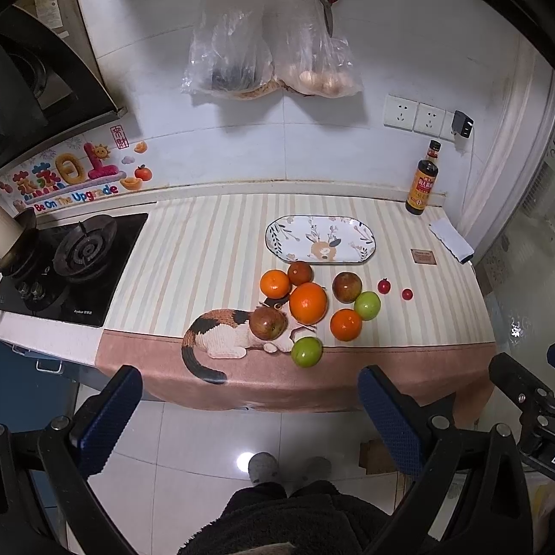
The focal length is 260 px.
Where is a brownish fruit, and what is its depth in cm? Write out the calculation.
Pixel: (267, 322)
Edges: (249, 323), (286, 323)
Size in the image = 286 - 249 = 37 px
True size ≈ 7.2 cm
Depth = focal length * true size / size in the image = 260 * 7.2 / 37 = 50.6 cm
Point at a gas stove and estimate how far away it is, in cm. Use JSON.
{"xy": [68, 280], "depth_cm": 66.1}
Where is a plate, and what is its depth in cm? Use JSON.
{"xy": [314, 239], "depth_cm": 63.5}
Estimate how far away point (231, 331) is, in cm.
53.5
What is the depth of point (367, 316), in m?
0.487
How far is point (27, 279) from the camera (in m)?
0.695
